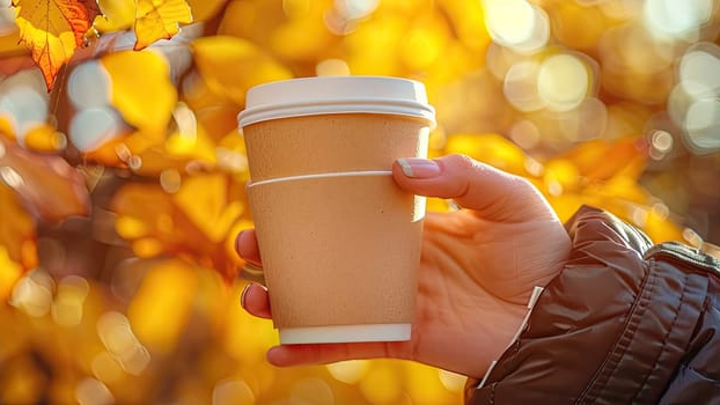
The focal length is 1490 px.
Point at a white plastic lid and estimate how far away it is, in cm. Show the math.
Location: (336, 97)
Endpoints: (245, 100), (426, 97)
Size in pixels = sqrt((426 - 245)**2 + (100 - 97)**2) = 181 px
Physical size ~ 8.2 cm
Distance from the camera = focal length * physical size / size in pixels = 1490 * 8.2 / 181 = 67.5 cm
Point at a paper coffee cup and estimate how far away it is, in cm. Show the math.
Location: (336, 204)
Endpoints: (329, 79), (345, 340)
Size in pixels = sqrt((345 - 329)**2 + (340 - 79)**2) = 261 px
Physical size ~ 12.1 cm
Distance from the camera = focal length * physical size / size in pixels = 1490 * 12.1 / 261 = 69.1 cm
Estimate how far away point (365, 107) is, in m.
0.67
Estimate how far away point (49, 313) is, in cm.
98.4
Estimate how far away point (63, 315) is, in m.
0.98
